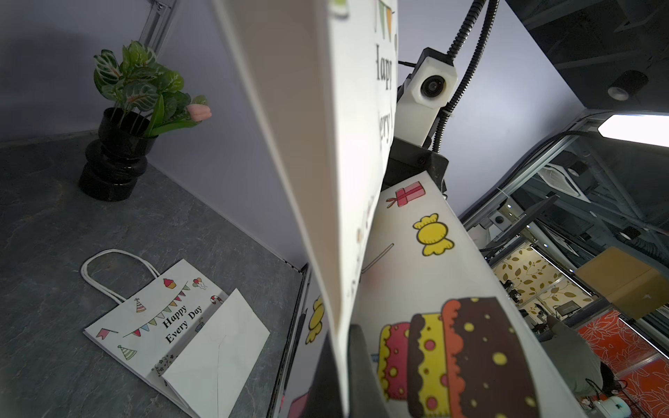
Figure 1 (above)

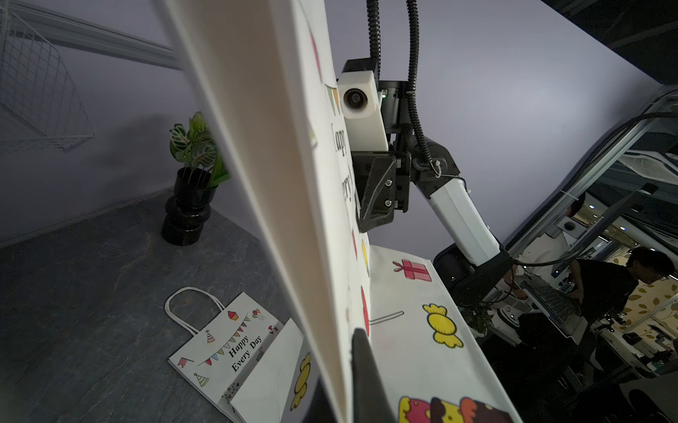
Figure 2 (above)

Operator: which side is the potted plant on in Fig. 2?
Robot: left
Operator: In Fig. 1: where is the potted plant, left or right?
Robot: left
